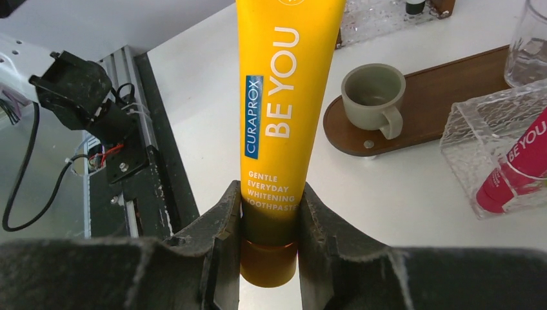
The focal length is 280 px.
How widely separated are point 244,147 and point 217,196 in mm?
278

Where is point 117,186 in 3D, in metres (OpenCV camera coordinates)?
(-0.248, 0.049, 0.431)

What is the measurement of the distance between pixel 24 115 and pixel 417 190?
0.82 metres

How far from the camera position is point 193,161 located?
42.2 centimetres

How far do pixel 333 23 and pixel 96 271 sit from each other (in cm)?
9.6

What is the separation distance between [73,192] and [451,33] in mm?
645

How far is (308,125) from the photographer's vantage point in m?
0.11

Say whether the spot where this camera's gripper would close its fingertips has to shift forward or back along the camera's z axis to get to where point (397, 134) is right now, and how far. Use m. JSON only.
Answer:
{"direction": "forward", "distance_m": 0.145}

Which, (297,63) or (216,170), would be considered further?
(216,170)

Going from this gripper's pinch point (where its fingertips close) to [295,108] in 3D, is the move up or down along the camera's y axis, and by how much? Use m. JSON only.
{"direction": "up", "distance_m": 0.034}

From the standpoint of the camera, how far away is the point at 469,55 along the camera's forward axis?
1.253 feet

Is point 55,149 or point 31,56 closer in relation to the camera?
point 31,56

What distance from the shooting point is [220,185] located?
0.38m

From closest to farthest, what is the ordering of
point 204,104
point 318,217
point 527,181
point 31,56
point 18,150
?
point 318,217 → point 527,181 → point 31,56 → point 204,104 → point 18,150

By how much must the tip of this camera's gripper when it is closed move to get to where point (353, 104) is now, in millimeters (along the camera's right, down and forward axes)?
(83, -71, 145)

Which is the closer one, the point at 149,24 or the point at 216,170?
the point at 216,170

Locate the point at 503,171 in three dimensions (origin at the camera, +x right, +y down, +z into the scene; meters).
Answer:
(0.186, 0.013, 0.224)

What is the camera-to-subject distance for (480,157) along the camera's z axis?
0.30 metres

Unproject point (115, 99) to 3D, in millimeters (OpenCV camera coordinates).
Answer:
(-316, -109, 543)

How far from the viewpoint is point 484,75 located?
12.95 inches

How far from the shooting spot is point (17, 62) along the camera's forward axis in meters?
0.35

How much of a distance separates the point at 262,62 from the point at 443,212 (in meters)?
0.27

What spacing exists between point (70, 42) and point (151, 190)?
1.560ft

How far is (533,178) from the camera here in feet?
0.69

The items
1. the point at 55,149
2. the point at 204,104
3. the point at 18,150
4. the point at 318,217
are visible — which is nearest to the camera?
the point at 318,217

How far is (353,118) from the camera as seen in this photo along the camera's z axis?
12.54 inches

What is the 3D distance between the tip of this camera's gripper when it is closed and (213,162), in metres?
0.28
